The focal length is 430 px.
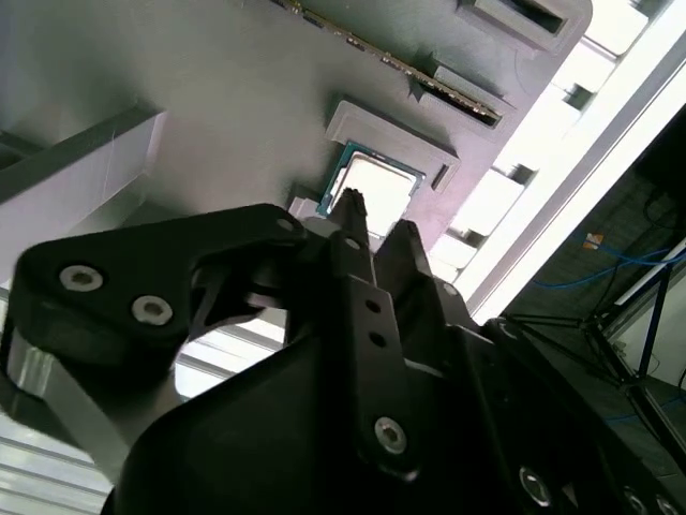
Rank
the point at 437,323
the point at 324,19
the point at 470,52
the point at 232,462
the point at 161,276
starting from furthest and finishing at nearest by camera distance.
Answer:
the point at 470,52 → the point at 324,19 → the point at 437,323 → the point at 161,276 → the point at 232,462

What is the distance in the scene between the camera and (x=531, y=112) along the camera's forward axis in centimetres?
18.7

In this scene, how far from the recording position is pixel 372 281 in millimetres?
108

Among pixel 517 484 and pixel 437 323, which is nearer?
pixel 517 484

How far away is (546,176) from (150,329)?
194 millimetres

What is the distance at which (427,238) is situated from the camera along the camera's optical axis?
21.5 cm

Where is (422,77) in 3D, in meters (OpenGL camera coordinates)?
(0.029, 0.063, -0.151)

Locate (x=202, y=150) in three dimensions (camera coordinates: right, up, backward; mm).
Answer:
(-65, 48, -196)

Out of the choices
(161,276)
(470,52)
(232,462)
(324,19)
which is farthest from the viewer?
(470,52)

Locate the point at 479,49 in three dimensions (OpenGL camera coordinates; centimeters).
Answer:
(5.5, 8.2, -16.9)

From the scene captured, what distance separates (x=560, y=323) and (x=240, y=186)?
1.212 m

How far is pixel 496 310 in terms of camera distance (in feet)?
0.808

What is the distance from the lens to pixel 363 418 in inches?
2.53

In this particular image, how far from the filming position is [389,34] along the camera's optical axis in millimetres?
168

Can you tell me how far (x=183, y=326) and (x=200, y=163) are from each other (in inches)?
5.69

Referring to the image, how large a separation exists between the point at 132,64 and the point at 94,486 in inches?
14.15

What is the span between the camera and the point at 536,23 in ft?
0.479

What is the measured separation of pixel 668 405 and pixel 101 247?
5.703 ft

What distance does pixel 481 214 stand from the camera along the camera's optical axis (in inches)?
8.43

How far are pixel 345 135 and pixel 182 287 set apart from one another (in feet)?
0.389

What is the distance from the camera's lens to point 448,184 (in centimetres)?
18.7

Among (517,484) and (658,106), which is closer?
(517,484)
